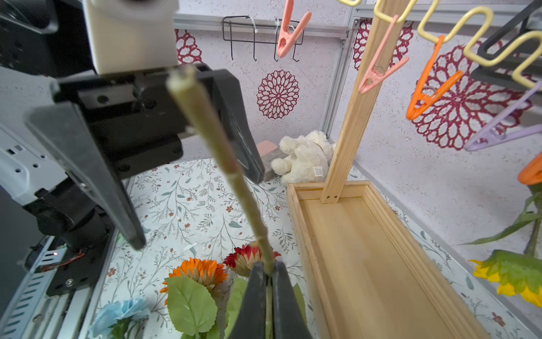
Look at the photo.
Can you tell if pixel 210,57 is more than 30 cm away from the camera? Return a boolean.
True
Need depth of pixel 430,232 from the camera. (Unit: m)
Around 0.50 m.
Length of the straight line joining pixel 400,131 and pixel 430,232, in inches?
Around 11 in.
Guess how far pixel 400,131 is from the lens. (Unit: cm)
Around 56 cm.
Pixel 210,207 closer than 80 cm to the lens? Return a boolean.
True
